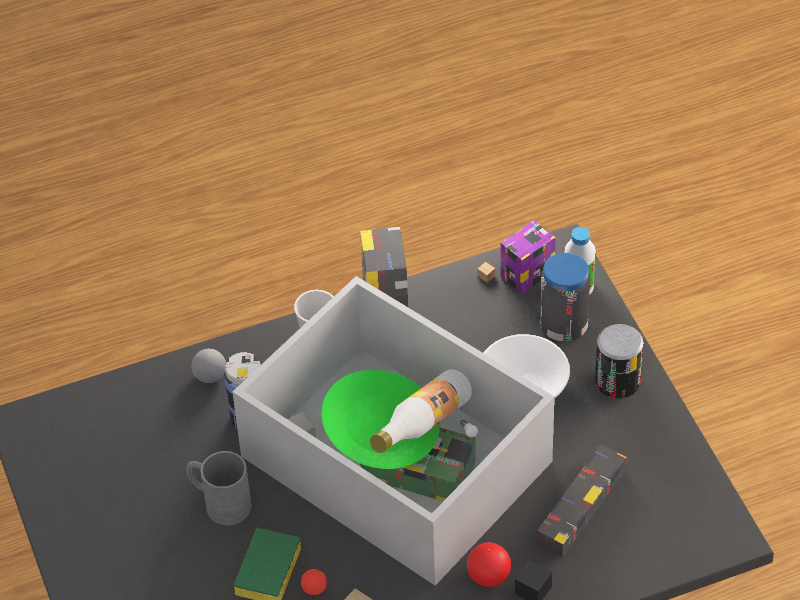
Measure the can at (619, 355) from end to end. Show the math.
Real span ≈ 12.5 cm
Edge pixels: (617, 398), (621, 324)
Span in pixels = √((621 − 617)² + (398 − 324)²) = 74 px
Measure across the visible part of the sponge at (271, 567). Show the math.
Real span ≈ 7.9 cm
Edge pixels: (244, 557), (290, 575)
Span in pixels = √((290 − 244)² + (575 − 557)²) = 49 px
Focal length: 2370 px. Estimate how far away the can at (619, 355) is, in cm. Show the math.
Depth = focal length × real span / span in pixels = 2370 × 12.5 / 74 = 400.3 cm
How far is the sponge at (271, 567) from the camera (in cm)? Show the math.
Depth = focal length × real span / span in pixels = 2370 × 7.9 / 49 = 382.1 cm
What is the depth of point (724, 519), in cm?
370.5
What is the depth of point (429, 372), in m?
3.843
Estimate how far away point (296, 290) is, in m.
4.961
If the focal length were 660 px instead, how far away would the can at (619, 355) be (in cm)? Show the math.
Depth = focal length × real span / span in pixels = 660 × 12.5 / 74 = 111.5 cm
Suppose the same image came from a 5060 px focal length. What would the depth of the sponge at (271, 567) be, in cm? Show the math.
Depth = focal length × real span / span in pixels = 5060 × 7.9 / 49 = 815.8 cm
